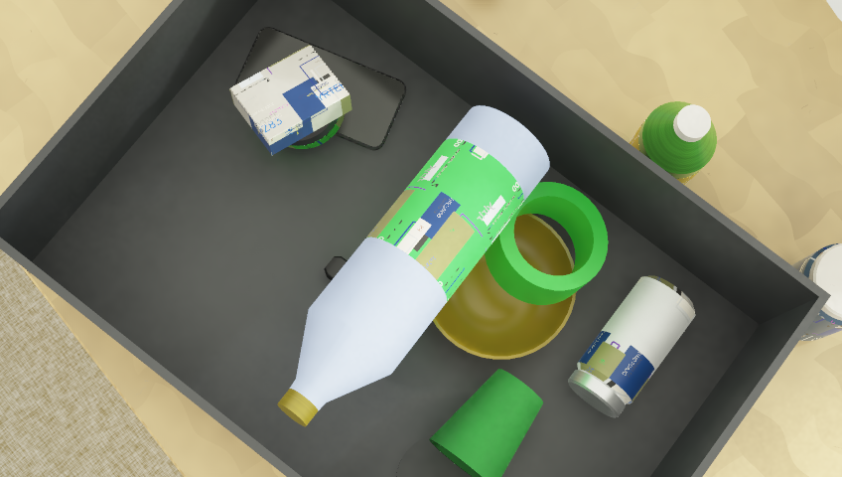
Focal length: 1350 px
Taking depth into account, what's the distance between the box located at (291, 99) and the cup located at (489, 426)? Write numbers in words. One foot
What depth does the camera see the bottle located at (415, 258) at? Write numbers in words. Four feet
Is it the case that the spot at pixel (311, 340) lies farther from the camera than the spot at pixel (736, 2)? No
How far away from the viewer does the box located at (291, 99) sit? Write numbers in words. Four feet
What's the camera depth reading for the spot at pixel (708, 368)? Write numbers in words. Four feet
